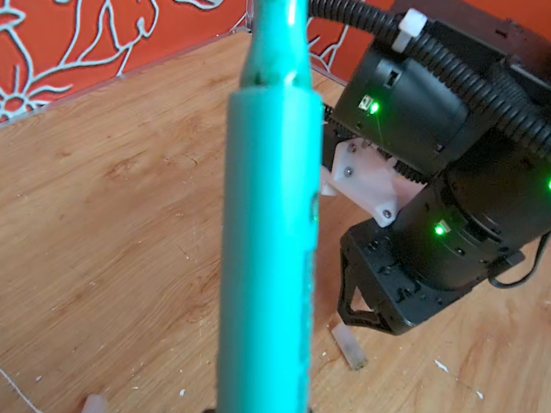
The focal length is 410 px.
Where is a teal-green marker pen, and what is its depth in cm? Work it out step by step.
Position in the image: (276, 107)
Opposite edges: (223, 238), (316, 242)
Apparent span = sqrt((316 - 223)**2 + (242 - 238)**2) = 93 px
True span ~ 1.4 cm
Depth = focal length * true span / apparent span = 410 * 1.4 / 93 = 6.2 cm
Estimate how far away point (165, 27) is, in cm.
65.6
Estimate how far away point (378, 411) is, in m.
0.320
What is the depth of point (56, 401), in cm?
30.4
